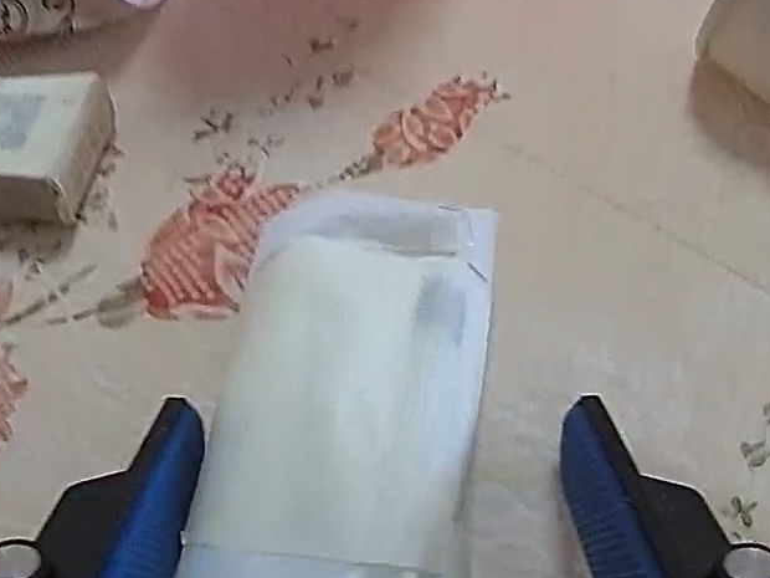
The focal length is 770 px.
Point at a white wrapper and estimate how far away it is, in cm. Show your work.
Location: (343, 465)
Edges: (204, 464), (466, 500)
Span in pixels = √((466 − 204)² + (500 − 464)²) = 264 px
Physical span ≈ 3.8 cm
Distance from the camera = focal length × physical span / span in pixels = 770 × 3.8 / 264 = 11.1 cm
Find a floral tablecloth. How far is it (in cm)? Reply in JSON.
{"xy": [627, 203], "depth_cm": 15.8}
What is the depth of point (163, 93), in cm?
18.5
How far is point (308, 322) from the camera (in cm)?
11.7
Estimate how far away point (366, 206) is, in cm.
13.3
